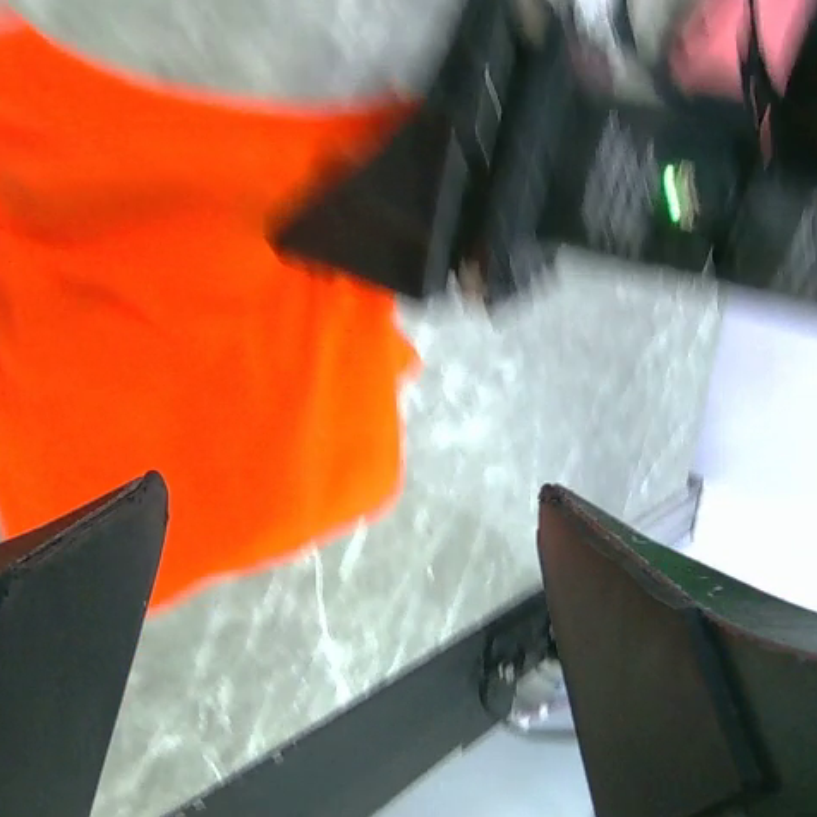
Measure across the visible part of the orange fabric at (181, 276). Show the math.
Actual size ~ 20.4 cm
Edges: (139, 82), (245, 569)
Size in the image = sqrt((245 - 139)**2 + (569 - 82)**2) = 498 px
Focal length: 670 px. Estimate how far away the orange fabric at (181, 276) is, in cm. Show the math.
Distance from the camera = focal length * actual size / size in the image = 670 * 20.4 / 498 = 27.4 cm
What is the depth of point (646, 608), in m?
0.088
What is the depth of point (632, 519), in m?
0.674
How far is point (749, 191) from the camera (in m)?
0.183
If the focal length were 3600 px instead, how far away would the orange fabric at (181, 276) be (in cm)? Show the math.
Distance from the camera = focal length * actual size / size in the image = 3600 * 20.4 / 498 = 147.5 cm
